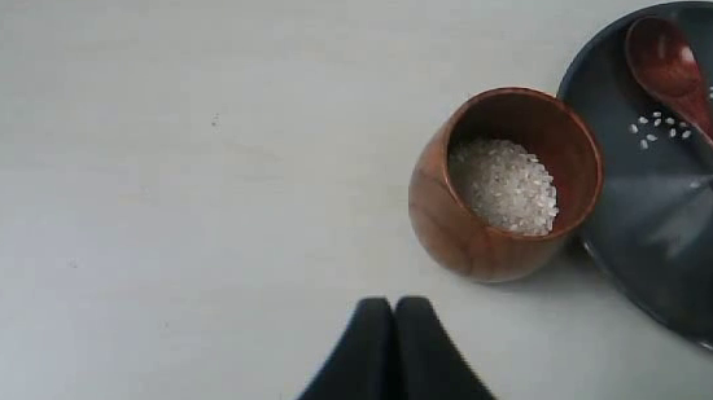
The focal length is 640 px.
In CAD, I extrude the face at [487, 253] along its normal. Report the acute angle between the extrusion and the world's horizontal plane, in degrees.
5 deg
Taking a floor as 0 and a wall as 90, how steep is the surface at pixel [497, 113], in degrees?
90 deg
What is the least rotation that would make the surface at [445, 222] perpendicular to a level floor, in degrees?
6 deg
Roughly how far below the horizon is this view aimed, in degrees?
70 deg
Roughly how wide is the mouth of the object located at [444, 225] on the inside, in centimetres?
6 cm
